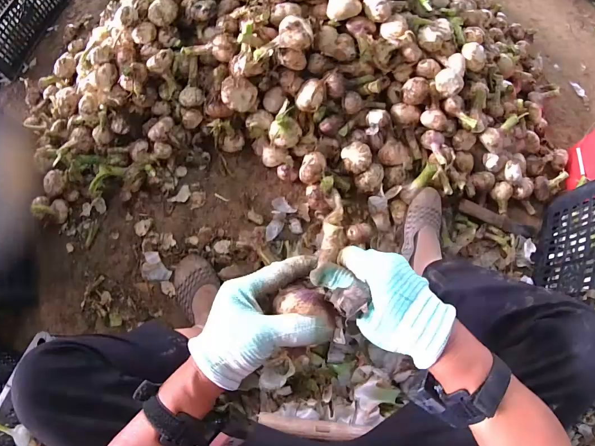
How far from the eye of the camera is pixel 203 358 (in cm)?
24.0

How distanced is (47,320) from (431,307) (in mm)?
765

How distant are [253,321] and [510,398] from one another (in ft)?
0.700

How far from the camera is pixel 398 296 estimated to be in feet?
0.779

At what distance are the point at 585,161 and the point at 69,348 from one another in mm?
1053

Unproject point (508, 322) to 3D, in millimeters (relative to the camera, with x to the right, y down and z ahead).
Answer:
(269, 119, 369)

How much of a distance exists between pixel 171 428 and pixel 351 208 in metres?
0.521

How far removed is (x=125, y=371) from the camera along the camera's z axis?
31.3 centimetres

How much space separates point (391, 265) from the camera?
0.248m

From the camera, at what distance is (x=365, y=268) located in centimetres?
25.9

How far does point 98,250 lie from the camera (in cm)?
64.6

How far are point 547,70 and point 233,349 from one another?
1.228m

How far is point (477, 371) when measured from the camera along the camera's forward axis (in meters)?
0.218

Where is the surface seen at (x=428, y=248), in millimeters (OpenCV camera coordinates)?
(230, 41, 579)

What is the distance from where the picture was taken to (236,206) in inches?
26.13

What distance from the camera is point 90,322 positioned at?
61.0 cm

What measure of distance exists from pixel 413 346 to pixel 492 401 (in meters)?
0.079

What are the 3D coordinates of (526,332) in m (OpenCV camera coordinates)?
(0.279, 0.123, 0.338)
